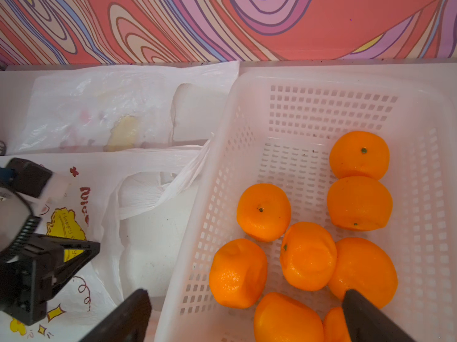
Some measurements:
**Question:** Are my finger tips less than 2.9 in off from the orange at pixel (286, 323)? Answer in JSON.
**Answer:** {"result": false}

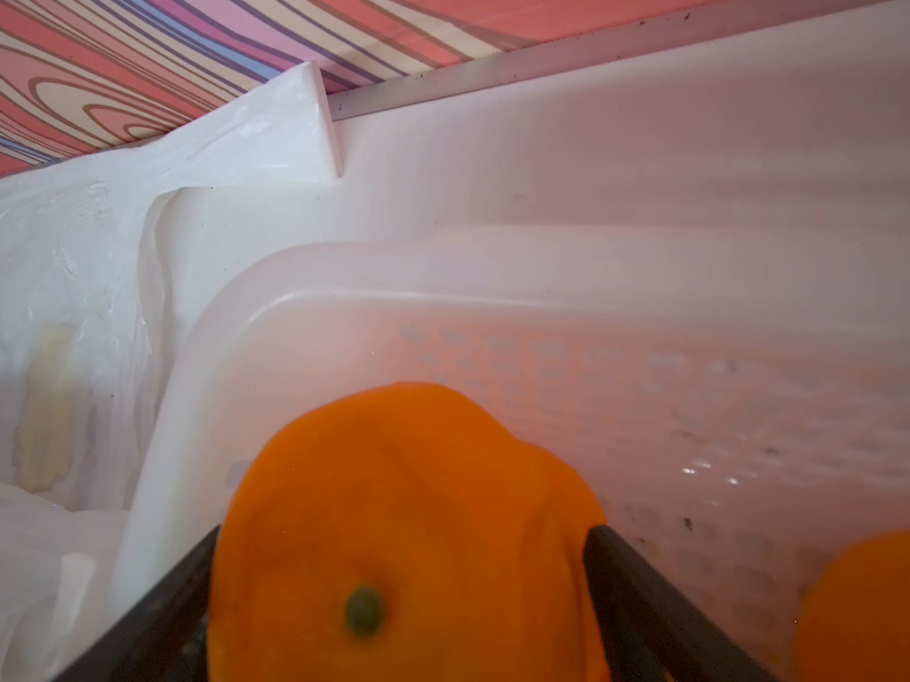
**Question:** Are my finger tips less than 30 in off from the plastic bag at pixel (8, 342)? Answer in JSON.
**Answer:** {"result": true}

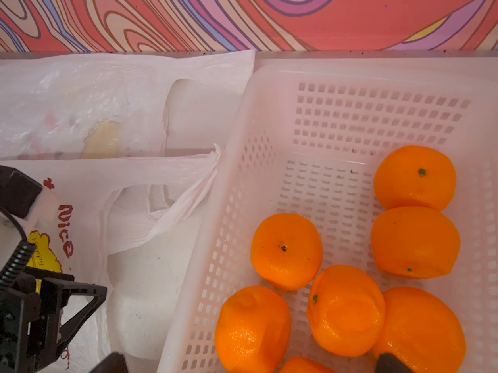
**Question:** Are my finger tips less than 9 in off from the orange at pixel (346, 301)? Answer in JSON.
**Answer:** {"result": true}

